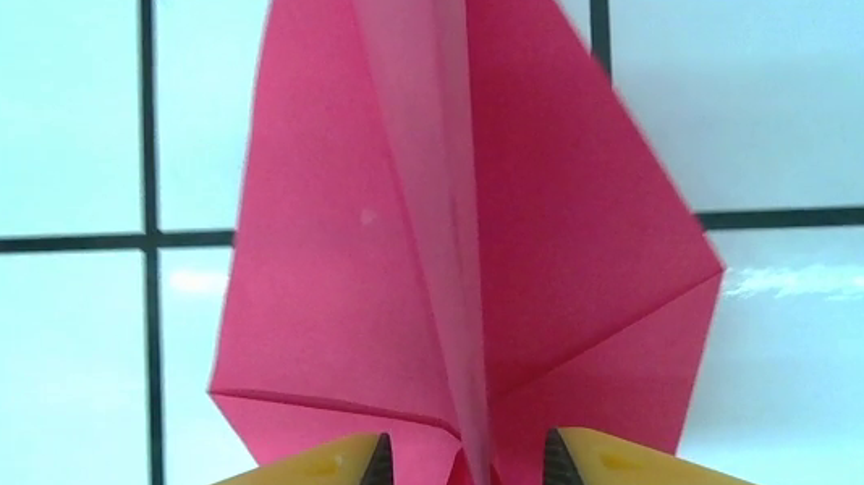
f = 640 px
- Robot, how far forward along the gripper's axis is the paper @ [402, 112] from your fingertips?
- 1.9 inches more.
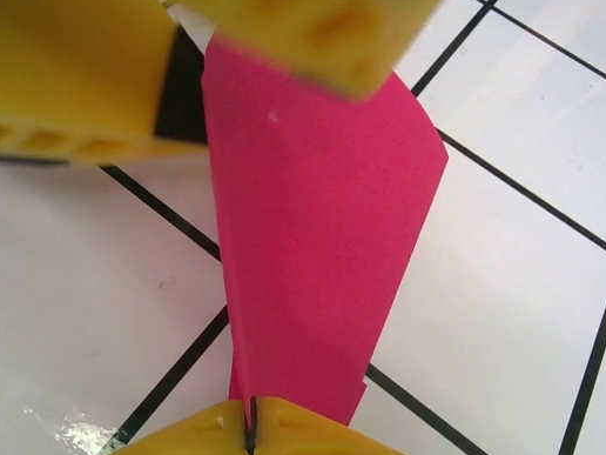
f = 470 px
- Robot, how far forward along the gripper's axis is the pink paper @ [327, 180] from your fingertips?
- 2.7 inches more.
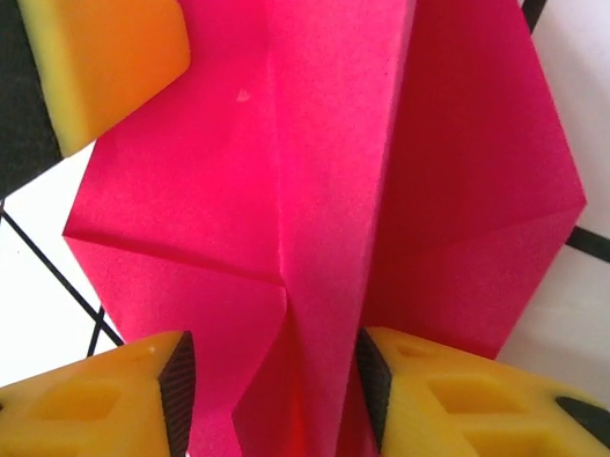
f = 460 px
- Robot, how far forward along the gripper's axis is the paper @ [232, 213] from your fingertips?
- 0.8 inches more.
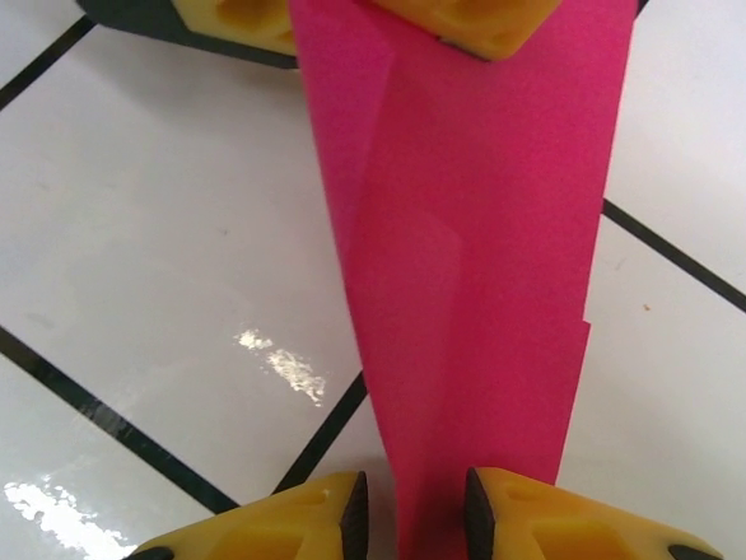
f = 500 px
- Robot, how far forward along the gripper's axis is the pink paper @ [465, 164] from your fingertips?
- 1.3 inches more.
